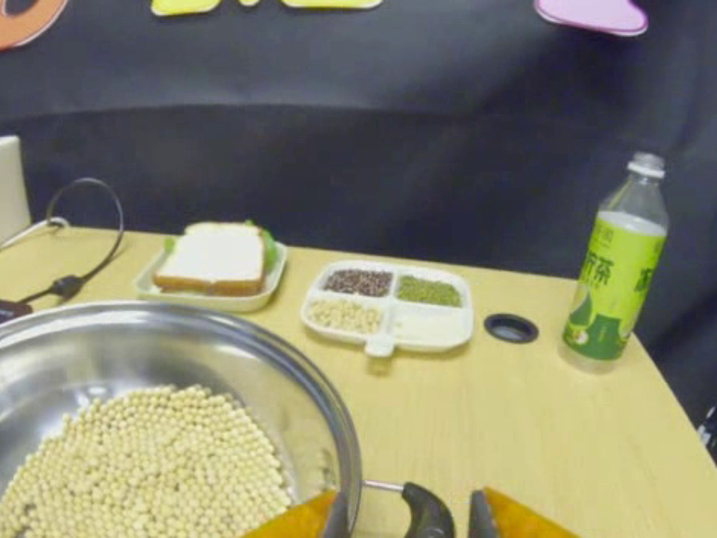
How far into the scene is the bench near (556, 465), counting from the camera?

0.282m.

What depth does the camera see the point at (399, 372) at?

0.391m.

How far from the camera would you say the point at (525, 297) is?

0.540m.

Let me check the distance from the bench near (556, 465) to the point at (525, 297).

0.288m.

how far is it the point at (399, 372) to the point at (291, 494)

0.181m.

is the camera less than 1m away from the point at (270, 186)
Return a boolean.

True

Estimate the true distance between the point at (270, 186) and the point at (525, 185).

0.373m.

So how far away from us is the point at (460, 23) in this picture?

0.597m.

